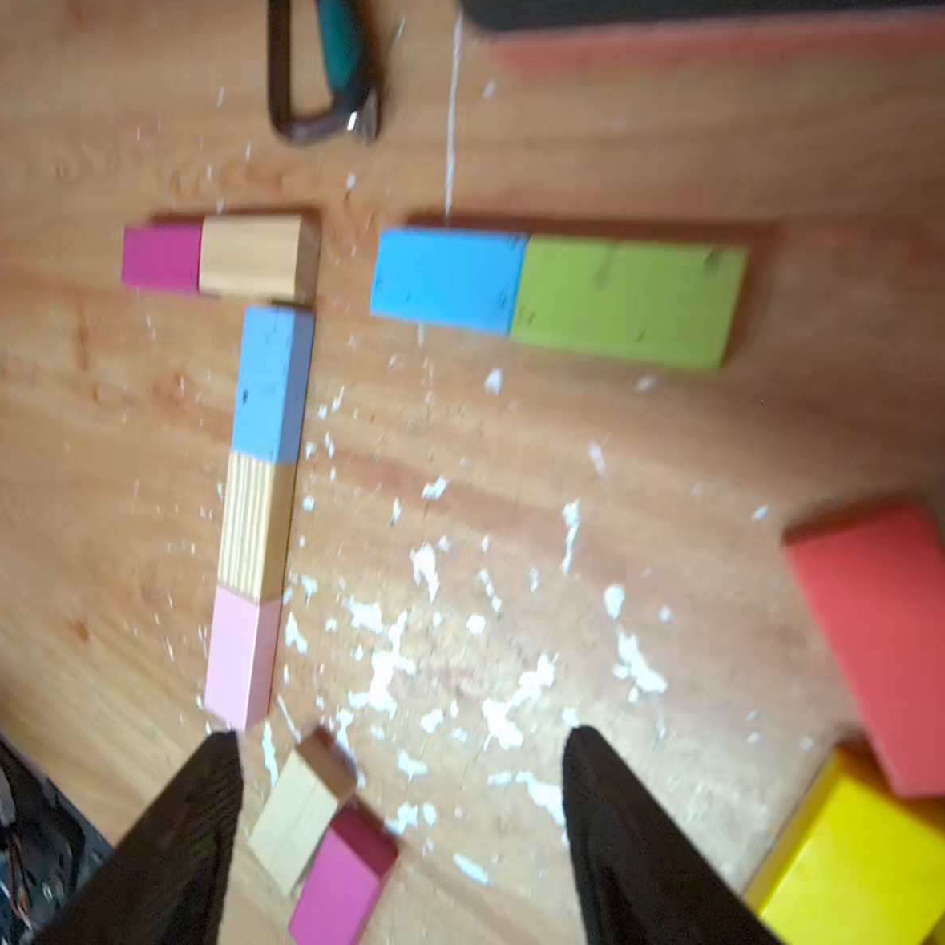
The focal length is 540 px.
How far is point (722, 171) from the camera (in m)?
0.158
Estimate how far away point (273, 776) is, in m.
0.264
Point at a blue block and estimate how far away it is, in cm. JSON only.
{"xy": [450, 275], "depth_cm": 18.9}
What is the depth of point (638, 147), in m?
0.170
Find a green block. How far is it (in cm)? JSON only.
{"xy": [615, 298], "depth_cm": 16.0}
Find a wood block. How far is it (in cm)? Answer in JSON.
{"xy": [942, 706], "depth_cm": 12.6}
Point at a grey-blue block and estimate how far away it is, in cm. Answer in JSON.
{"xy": [279, 329], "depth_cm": 23.0}
